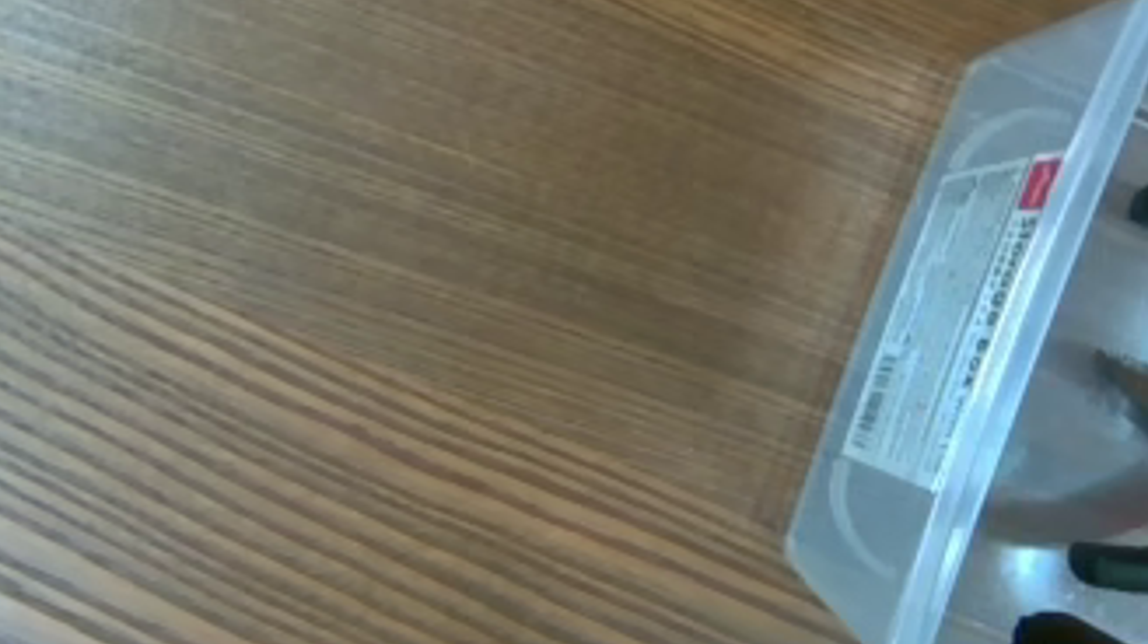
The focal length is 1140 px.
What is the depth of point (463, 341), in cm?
31.9
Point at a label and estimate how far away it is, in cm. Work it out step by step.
Position in the image: (964, 274)
Opposite edges: (886, 469), (1003, 165)
Apparent size = √((1003 - 886)² + (469 - 165)²) = 326 px
Real size ≈ 7.8 cm
Distance from the camera = focal length × real size / apparent size = 1140 × 7.8 / 326 = 27.3 cm
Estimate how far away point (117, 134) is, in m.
0.309
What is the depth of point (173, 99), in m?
0.310
